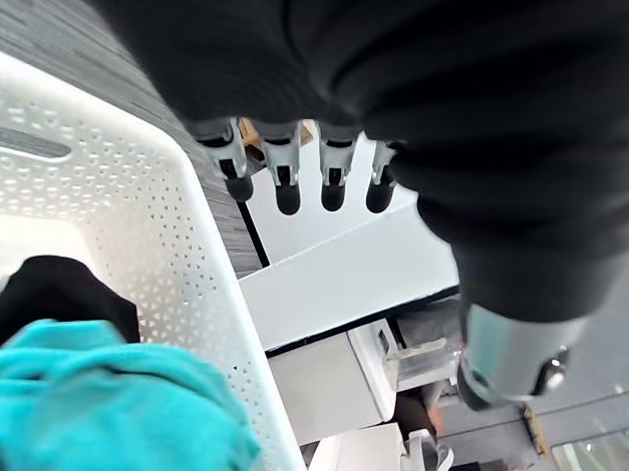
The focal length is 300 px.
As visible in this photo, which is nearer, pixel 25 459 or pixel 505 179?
pixel 505 179

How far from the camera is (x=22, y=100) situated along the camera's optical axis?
6.57 inches

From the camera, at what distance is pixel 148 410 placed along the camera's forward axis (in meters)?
0.12

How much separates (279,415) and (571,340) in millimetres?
195

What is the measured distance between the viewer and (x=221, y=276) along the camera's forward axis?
0.804 feet

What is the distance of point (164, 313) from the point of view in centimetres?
25.3

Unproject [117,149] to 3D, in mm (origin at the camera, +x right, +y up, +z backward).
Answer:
(-141, 61, -222)

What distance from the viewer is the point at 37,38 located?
2.993 ft

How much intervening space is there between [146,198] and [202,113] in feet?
0.68

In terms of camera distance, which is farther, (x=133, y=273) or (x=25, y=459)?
(x=133, y=273)

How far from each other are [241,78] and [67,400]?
0.421 feet

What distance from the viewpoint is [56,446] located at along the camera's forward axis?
10.0cm

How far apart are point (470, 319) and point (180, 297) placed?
9.00 inches

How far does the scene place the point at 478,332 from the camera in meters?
0.09

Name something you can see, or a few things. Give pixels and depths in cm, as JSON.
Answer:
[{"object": "teal cloth", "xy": [102, 408], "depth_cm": 11.3}, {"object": "basket wall", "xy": [193, 227], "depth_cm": 25.2}]

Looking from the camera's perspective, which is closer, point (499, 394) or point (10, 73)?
point (499, 394)

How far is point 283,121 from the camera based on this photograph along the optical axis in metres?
0.08

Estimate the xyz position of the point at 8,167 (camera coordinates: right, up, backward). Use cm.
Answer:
(-19.4, 4.3, -19.5)
